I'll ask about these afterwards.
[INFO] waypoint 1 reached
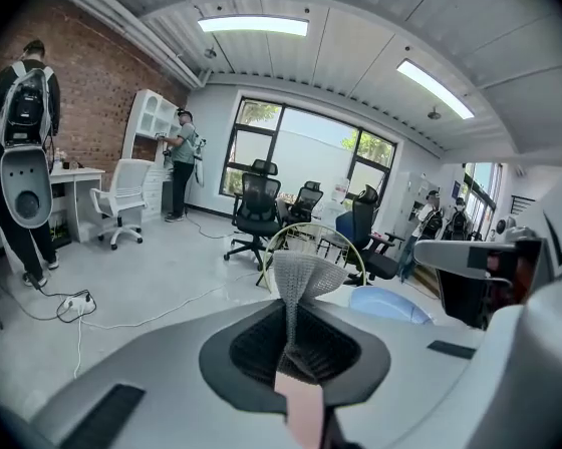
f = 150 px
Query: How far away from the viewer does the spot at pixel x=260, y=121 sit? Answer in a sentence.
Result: It's roughly 2.73 m from the lens.
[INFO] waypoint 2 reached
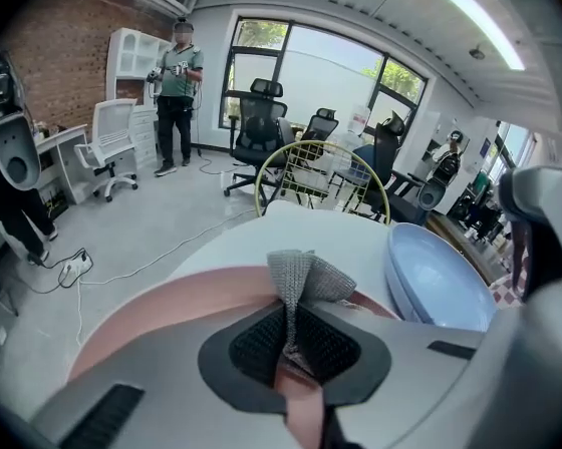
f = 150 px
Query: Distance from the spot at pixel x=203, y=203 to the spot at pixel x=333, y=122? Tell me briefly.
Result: approx 1.98 m
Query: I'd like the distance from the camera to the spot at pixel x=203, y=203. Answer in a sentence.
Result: I'd say 1.28 m.
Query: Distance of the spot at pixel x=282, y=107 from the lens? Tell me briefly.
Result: Roughly 1.41 m.
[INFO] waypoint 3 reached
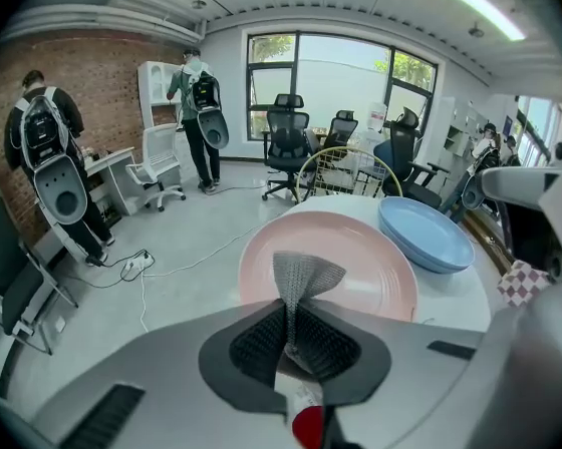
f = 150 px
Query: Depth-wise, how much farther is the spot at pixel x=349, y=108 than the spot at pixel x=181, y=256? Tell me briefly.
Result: Around 1.10 m, I think.
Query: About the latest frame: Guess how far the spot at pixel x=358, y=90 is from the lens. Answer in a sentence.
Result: It's about 1.92 m away.
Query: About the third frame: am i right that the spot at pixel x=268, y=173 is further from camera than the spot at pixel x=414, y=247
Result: Yes.
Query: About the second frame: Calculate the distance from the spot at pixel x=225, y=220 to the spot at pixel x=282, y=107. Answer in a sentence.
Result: My estimate is 1.35 m.
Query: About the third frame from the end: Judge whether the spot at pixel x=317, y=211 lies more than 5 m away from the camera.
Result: No.
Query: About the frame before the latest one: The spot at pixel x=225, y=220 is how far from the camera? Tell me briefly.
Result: Depth: 1.18 m.
